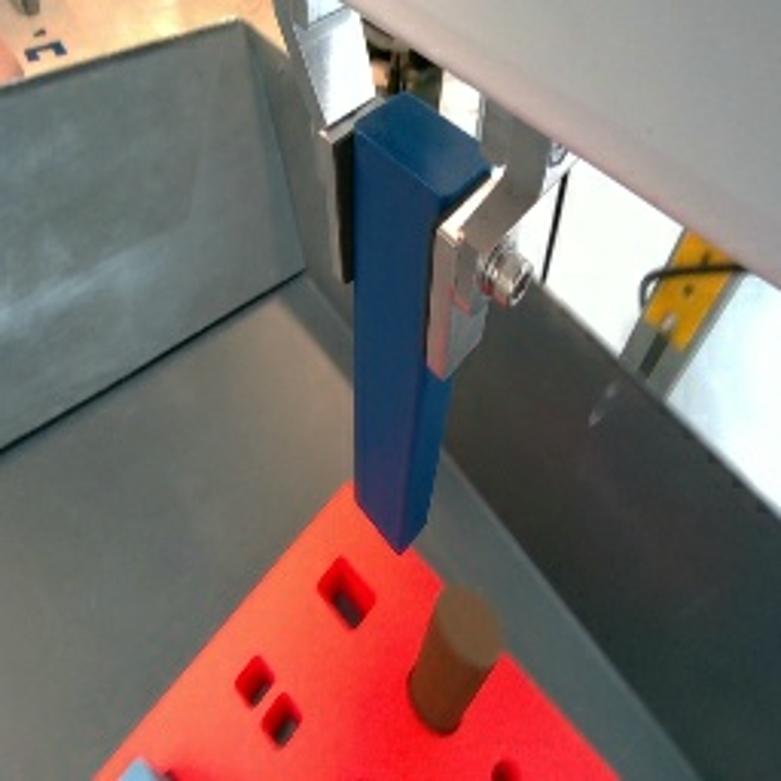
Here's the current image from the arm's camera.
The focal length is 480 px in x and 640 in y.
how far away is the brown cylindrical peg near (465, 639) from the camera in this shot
21.4 centimetres.
